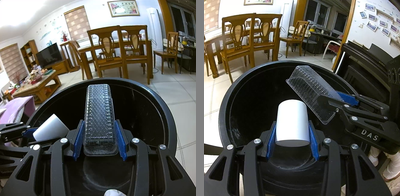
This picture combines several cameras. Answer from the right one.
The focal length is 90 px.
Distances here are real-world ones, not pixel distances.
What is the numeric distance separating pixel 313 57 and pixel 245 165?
282.6cm

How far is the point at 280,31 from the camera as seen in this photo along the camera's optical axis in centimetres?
253.1

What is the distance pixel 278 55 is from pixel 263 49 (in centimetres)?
94.6

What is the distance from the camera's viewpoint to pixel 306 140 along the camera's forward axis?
0.089 meters

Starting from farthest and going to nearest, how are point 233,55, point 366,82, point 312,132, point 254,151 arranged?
point 366,82
point 233,55
point 312,132
point 254,151

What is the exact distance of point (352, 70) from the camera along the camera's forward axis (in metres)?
1.187

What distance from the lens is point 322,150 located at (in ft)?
0.219

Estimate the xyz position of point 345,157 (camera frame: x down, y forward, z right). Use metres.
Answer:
(0.050, 0.062, 0.039)

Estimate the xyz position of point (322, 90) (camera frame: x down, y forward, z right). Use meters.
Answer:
(-0.011, 0.141, 0.031)

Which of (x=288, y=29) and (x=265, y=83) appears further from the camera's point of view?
(x=288, y=29)

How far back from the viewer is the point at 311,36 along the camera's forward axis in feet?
7.688

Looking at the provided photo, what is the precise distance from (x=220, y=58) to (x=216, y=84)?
1.010 metres

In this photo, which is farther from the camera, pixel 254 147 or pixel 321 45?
pixel 321 45

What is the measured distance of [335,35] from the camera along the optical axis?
3.558m

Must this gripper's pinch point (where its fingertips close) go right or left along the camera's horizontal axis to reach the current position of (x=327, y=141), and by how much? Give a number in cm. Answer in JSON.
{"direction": "right", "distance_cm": 3.6}

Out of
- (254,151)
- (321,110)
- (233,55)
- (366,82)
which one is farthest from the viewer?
(366,82)

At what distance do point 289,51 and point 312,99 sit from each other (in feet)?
9.319

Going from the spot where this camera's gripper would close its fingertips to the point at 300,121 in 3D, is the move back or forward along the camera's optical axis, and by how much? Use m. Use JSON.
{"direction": "back", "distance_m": 0.029}

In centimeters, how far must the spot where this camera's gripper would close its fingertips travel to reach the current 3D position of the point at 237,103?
11.6

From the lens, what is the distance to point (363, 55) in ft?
3.347

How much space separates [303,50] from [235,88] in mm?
2978

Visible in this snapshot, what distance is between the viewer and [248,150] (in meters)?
0.055

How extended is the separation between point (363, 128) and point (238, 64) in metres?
2.182

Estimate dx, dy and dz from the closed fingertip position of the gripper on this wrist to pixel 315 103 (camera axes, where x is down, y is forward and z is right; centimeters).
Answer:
(-3.1, 1.7, 3.5)

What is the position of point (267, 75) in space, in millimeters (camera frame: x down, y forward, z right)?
(-57, 218, -86)

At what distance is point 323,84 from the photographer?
0.480 feet
